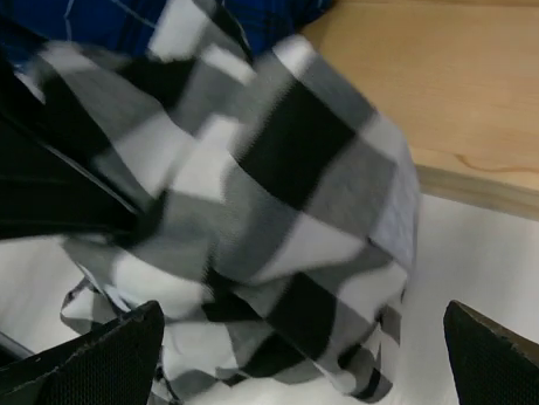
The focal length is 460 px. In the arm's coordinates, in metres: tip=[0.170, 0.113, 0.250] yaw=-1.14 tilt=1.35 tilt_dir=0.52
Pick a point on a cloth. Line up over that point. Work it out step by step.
Cloth: pixel (270, 247)
Going straight down, the gripper lands at: (423, 402)
Offset right in the picture ≈ -0.020 m
Offset up in the picture ≈ 0.031 m
Picture right, in the arm's axes = (cos(yaw), sin(yaw)) = (cos(-1.14), sin(-1.14)) = (0.418, -0.909)
Picture up, in the arm's axes = (-sin(yaw), cos(yaw)) = (0.909, 0.418)
Move = offset right * picture right + offset up * picture up = -0.020 * (0.418, -0.909) + 0.031 * (0.909, 0.418) = (0.020, 0.031) m
Target = tip + move = (0.170, 0.113) + (0.020, 0.031) = (0.190, 0.144) m
Length of the move = sqrt(0.020^2 + 0.031^2) = 0.037 m
Lined up to begin with (within 0.02 m)? 0.037 >= 0.02, so no
